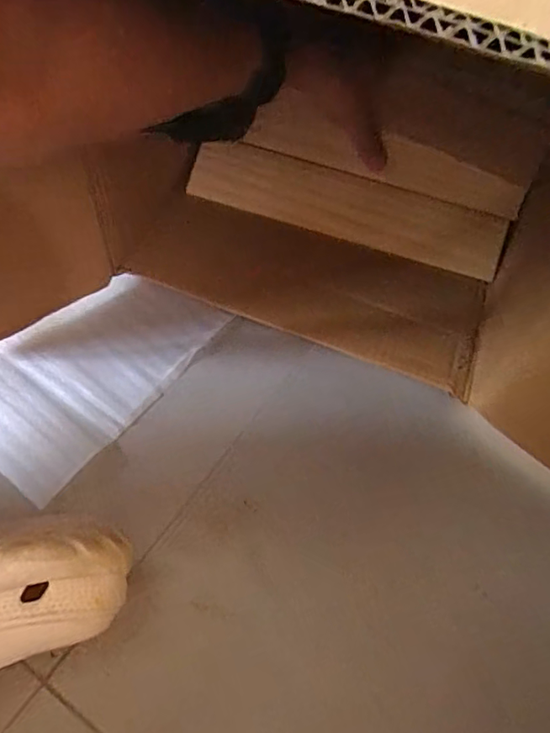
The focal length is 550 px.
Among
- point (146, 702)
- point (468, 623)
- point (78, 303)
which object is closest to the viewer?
point (146, 702)

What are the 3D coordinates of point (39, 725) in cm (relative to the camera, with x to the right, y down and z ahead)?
(-14.2, 21.6, 33.2)

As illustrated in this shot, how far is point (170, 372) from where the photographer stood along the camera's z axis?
45.2 cm

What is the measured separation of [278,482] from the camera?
0.420m

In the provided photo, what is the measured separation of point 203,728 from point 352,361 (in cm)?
28.0

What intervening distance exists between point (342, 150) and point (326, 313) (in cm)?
16.0

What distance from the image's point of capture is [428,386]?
45.1 centimetres

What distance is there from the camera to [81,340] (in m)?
0.459

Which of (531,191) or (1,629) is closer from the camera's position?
(1,629)

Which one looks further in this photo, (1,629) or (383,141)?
(383,141)

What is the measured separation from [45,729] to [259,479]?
0.663 ft

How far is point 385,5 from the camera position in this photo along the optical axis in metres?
0.126

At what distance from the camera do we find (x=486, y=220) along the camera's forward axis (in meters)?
0.515

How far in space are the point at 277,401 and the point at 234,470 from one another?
0.066 m

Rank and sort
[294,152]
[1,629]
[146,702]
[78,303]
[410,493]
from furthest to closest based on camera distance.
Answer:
[294,152], [78,303], [410,493], [146,702], [1,629]

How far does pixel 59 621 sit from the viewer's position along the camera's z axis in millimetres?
277

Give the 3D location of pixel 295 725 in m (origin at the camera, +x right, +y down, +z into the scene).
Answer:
(0.013, 0.227, 0.349)

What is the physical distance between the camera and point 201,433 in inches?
16.99

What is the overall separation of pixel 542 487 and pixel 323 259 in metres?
0.265

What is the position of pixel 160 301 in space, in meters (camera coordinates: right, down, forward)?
(-0.100, -0.057, 0.482)

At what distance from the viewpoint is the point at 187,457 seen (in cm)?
42.1

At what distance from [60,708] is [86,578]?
0.118m

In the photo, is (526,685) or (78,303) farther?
(78,303)
